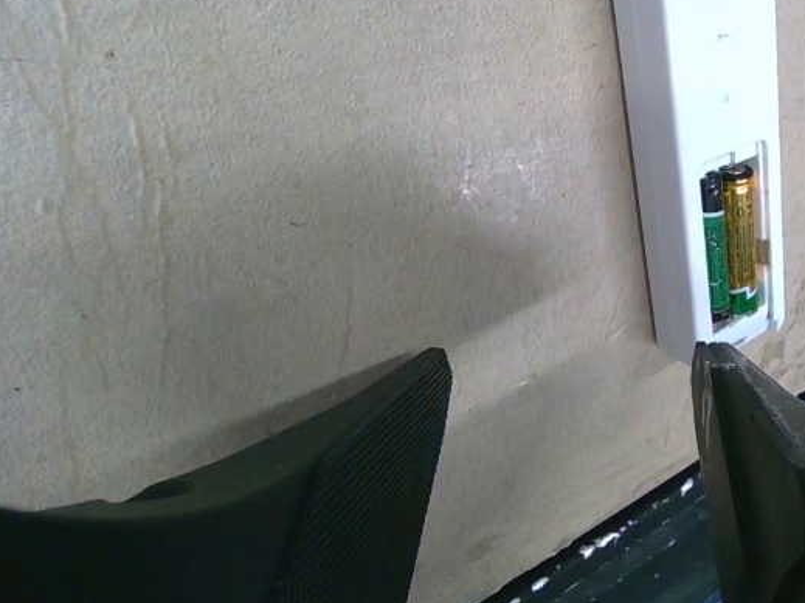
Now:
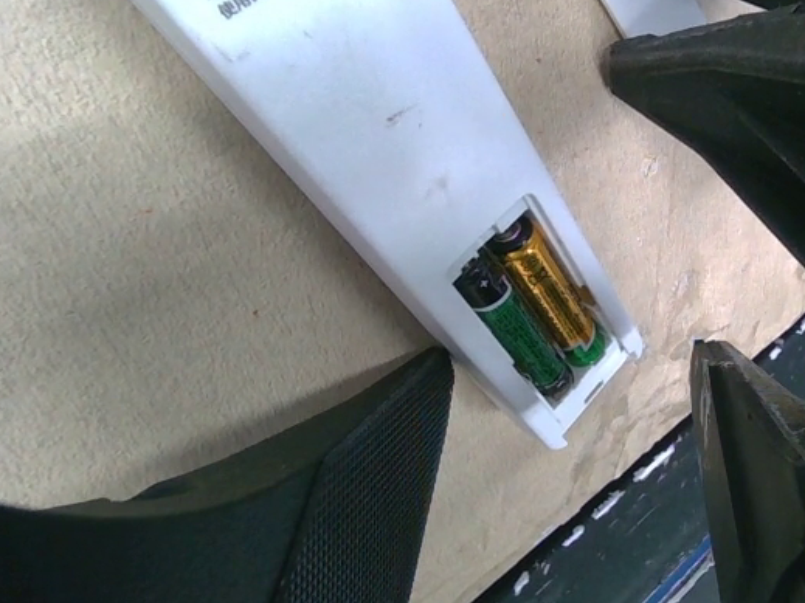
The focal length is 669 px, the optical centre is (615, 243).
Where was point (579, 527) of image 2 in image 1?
hidden
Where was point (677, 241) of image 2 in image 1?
out of view
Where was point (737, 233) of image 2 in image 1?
out of view
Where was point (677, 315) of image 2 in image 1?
out of view
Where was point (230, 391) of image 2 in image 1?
[538, 250]
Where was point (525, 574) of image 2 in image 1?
[689, 480]
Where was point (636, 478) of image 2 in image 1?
hidden
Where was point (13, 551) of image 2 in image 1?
on the gripper
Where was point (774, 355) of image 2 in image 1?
out of view
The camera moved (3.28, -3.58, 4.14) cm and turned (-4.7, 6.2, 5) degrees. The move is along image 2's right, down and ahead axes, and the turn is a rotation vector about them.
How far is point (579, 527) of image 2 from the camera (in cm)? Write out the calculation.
Match in image 1: hidden, so can't triangulate
Estimated depth ≈ 20.5 cm
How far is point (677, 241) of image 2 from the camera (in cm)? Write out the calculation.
Match in image 1: out of view, so can't triangulate
Estimated depth ≈ 20.0 cm
